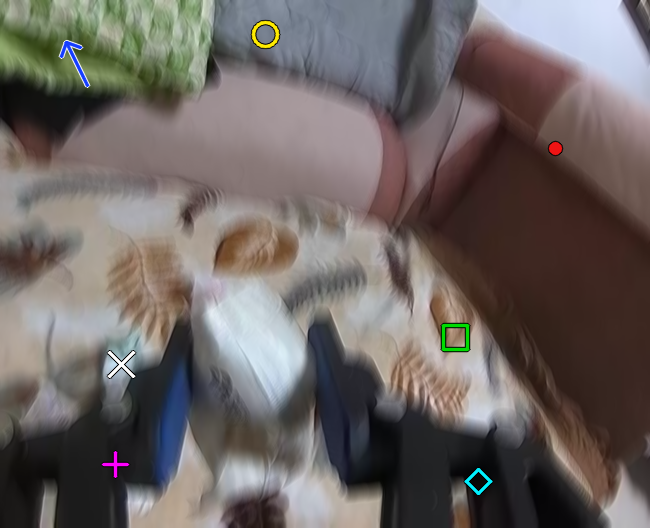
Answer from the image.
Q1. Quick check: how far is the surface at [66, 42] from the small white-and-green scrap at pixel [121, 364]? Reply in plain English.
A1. Estimated: 46.1 centimetres.

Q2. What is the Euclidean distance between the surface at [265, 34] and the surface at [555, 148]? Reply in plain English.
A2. Approximately 61.6 centimetres.

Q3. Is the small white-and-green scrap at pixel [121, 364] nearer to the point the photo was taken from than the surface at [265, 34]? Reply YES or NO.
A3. YES.

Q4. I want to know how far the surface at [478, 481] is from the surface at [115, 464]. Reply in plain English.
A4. Somewhere around 7.3 centimetres.

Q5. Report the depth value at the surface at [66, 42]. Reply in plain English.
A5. It's 42.0 centimetres away.

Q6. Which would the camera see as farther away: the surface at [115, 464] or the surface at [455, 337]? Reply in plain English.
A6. The surface at [455, 337] sits farther back.

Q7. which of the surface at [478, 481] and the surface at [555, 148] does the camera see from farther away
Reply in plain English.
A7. I'd go with the surface at [555, 148].

